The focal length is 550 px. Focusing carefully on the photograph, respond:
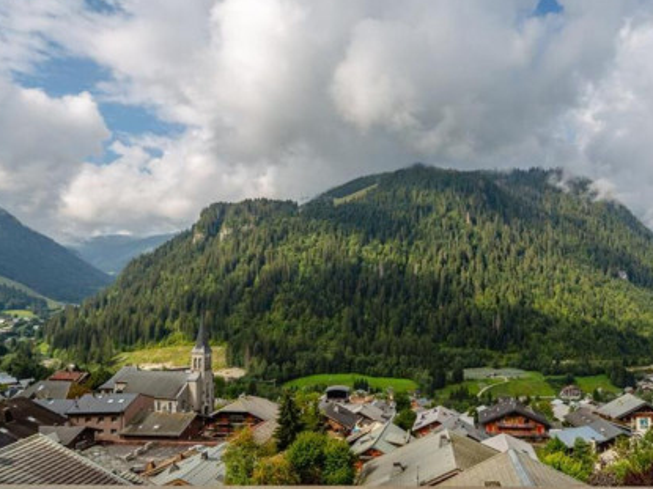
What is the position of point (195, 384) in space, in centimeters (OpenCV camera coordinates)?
(-1206, 1370, 5470)

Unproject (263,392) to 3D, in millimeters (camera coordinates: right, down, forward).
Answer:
(-6744, 17342, 64458)

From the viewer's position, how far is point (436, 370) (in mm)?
73001

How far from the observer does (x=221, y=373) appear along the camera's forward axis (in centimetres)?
7870

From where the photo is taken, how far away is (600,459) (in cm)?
2912

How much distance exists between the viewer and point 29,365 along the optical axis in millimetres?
70332

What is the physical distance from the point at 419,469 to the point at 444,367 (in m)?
62.2

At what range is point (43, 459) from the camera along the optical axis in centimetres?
771

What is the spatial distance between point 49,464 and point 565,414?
171 ft

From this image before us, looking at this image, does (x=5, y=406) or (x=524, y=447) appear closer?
(x=524, y=447)

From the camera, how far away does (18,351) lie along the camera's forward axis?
3385 inches

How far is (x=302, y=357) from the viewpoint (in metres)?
78.9

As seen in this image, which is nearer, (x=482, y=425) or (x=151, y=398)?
(x=482, y=425)

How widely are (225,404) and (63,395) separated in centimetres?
1658

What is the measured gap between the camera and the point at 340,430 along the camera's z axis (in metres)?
41.4

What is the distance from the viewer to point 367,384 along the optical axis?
226ft

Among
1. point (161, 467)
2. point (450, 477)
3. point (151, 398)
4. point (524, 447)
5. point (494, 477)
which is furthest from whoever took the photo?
point (151, 398)

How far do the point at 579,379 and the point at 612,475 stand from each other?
63.5 meters

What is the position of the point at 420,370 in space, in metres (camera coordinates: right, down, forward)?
(13.76, 18.07, 75.59)

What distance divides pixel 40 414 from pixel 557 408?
46.1 meters

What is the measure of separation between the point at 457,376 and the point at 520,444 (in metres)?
45.3

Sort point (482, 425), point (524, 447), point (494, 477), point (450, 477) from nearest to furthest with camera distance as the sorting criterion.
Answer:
point (494, 477), point (450, 477), point (524, 447), point (482, 425)

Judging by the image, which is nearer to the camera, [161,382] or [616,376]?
[161,382]
